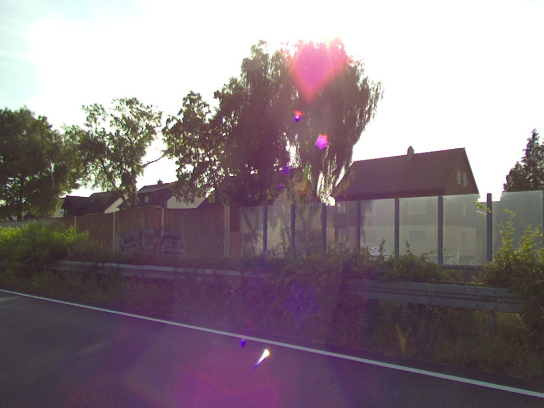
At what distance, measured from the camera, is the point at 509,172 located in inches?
1311

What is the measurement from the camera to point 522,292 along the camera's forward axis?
578 cm

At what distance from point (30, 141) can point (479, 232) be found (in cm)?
4958

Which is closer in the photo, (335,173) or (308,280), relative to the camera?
(308,280)

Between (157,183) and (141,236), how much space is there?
41596mm

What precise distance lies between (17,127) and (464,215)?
1992 inches

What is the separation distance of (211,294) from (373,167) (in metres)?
41.3

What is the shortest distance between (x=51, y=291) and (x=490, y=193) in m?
16.3

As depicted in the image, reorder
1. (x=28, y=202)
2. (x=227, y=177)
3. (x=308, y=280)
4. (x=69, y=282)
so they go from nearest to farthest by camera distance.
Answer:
1. (x=308, y=280)
2. (x=69, y=282)
3. (x=227, y=177)
4. (x=28, y=202)

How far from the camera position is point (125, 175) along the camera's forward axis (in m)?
39.3

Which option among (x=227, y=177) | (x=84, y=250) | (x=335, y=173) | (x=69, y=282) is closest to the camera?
(x=69, y=282)

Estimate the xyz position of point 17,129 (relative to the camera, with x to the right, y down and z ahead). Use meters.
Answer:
(-30.02, -8.54, 55.03)

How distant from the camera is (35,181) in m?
56.6

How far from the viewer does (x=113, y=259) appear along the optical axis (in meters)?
12.0

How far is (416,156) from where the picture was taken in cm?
4662

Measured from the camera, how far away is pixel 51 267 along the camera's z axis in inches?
560

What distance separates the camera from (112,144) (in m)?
37.6

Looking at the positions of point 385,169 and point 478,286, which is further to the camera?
point 385,169

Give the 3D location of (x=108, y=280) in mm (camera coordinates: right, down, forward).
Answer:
(-4230, 1922, 11905)

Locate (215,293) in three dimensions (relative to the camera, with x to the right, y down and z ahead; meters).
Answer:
(-1.12, 1.74, 9.14)

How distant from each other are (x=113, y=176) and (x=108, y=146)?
19.3ft

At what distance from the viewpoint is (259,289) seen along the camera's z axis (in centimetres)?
832

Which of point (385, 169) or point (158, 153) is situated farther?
point (385, 169)
